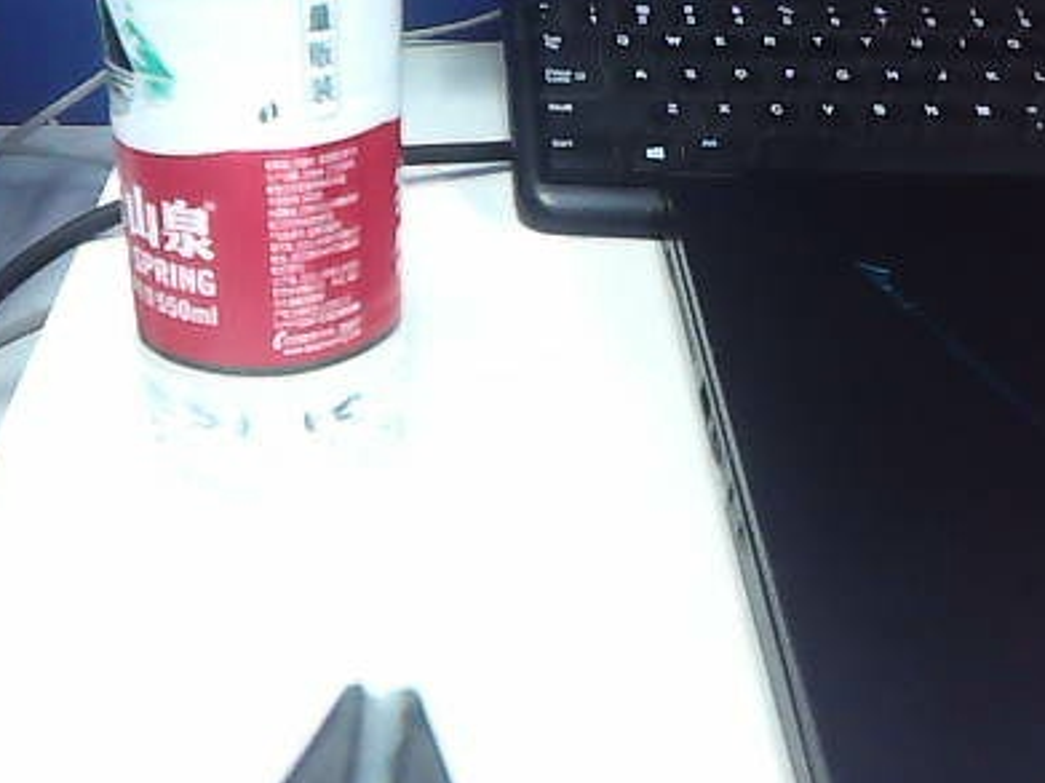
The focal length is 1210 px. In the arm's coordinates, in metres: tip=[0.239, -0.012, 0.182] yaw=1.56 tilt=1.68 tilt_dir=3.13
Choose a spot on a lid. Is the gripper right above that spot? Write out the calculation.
Lid: pixel (1038, 482)
Where the gripper would land: below the image
Gap right in the image ~ 0.121 m
Gap up in the image ~ 0.143 m
Image right, in the arm's axes = (cos(yaw), sin(yaw)) = (cos(1.56), sin(1.56)) = (0.011, 1.000)
Image up, in the arm's axes = (-sin(yaw), cos(yaw)) = (-1.000, 0.011)
Move = gap right * image right + gap up * image up = 0.121 * (0.011, 1.000) + 0.143 * (-1.000, 0.011) = (-0.142, 0.123) m
New position = tip + move = (0.239, -0.012) + (-0.142, 0.123) = (0.097, 0.111) m
Length of the move = sqrt((-0.142)**2 + 0.123**2) = 0.188 m
Lined up (within 0.02 m)? 0.188 >= 0.02, so no
